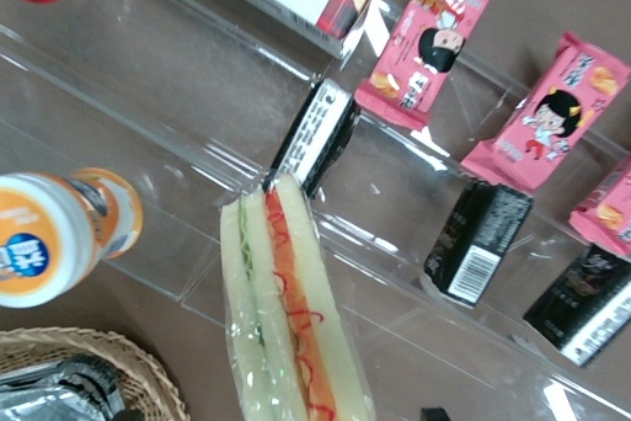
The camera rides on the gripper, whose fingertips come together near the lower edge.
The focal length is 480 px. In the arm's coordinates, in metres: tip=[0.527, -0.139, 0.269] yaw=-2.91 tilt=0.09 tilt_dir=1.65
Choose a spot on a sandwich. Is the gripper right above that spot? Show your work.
Sandwich: at (290, 342)
Spot straight below the gripper: (295, 350)
Error right in the picture ≈ -0.001 m
Error up in the picture ≈ 0.002 m
Picture right, in the arm's axes = (cos(yaw), sin(yaw)) = (cos(-2.91), sin(-2.91)) = (-0.973, -0.230)
Picture up, in the arm's axes = (-sin(yaw), cos(yaw)) = (0.230, -0.973)
Move = error right × picture right + error up × picture up = -0.001 × (-0.973, -0.230) + 0.002 × (0.230, -0.973) = (0.001, -0.002) m
Target = tip + move = (0.527, -0.139) + (0.001, -0.002) = (0.528, -0.141) m
Distance to move = √(0.001² + (-0.002)²) = 0.002 m
Lined up (within 0.02 m)? 0.002 < 0.02, so yes
